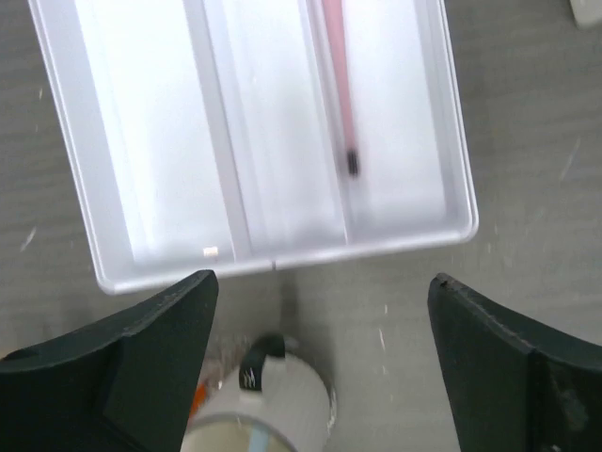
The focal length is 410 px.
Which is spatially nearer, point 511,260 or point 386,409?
point 511,260

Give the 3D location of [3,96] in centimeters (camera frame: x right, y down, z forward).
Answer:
(-24.5, -10.7, 35.1)

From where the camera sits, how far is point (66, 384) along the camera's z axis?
67mm

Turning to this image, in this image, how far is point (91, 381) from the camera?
74mm

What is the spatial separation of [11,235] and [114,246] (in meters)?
0.118

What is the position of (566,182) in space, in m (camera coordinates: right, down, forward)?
(0.183, -0.030, 0.267)

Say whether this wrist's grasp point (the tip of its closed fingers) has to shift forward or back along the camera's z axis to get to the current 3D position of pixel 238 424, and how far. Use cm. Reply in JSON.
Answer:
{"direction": "forward", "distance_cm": 8.3}

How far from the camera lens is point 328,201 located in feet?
0.989

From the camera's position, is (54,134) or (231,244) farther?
(54,134)

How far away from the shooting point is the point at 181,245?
329 millimetres

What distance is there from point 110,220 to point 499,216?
0.952ft

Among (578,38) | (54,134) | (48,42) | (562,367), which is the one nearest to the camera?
(562,367)

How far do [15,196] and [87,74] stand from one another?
0.127 meters

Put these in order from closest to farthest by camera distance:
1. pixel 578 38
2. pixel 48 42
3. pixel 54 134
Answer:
1. pixel 578 38
2. pixel 48 42
3. pixel 54 134

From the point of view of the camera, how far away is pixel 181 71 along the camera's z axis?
0.312 m

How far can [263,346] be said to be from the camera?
0.258m

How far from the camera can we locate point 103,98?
32.7 centimetres

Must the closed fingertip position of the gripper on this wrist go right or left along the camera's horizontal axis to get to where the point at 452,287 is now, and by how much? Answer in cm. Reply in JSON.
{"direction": "right", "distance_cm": 4.0}

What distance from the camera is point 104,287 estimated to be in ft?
0.999

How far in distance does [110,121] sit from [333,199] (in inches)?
7.34

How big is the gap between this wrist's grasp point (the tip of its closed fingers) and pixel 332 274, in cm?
16.4

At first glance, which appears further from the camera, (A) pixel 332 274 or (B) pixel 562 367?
(A) pixel 332 274

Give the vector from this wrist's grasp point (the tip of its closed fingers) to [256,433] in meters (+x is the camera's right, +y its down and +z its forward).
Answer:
(-0.032, 0.097, 0.081)

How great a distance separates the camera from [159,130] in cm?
32.1

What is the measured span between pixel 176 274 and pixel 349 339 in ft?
0.457

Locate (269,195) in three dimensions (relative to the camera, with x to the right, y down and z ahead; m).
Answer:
(-0.023, -0.023, 0.310)

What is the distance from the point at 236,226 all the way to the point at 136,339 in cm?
22.8
